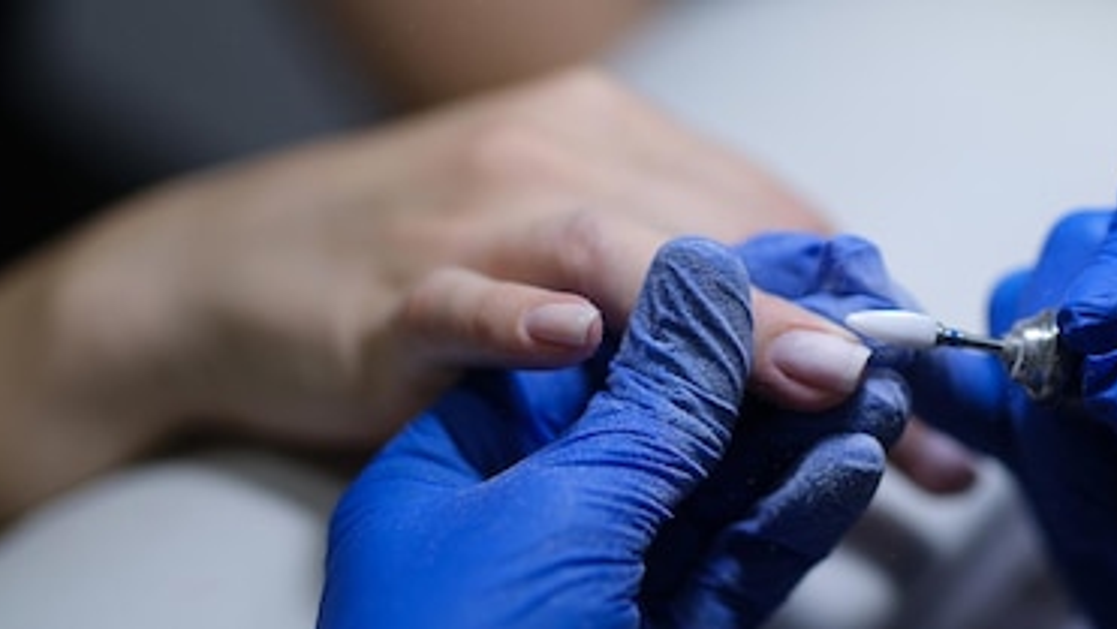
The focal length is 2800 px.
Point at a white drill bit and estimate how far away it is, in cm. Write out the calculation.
Position in the image: (913, 329)
Edge pixels: (844, 317), (1004, 347)
Size in the image = √((1004 − 844)² + (347 − 317)²) = 163 px
Physical size ≈ 2.4 cm
Distance = focal length × physical size / size in the image = 2800 × 2.4 / 163 = 41.2 cm
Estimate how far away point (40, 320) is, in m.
0.528
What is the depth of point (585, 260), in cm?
44.3
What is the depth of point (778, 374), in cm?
41.1
